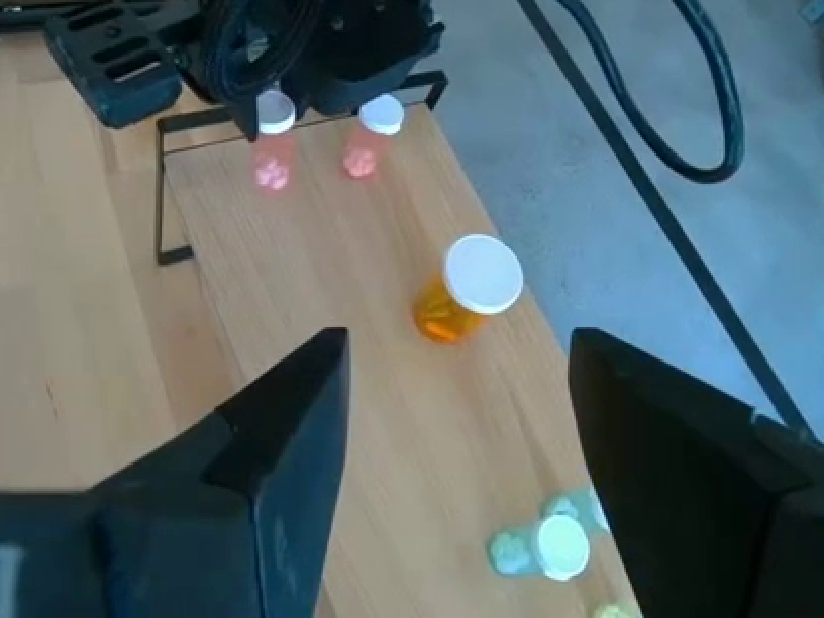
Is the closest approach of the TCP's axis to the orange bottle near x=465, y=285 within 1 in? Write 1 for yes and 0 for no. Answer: 0
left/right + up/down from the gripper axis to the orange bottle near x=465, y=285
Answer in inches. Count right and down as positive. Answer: [1.2, 3.2]
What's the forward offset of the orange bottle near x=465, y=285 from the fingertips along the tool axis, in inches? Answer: 8.6
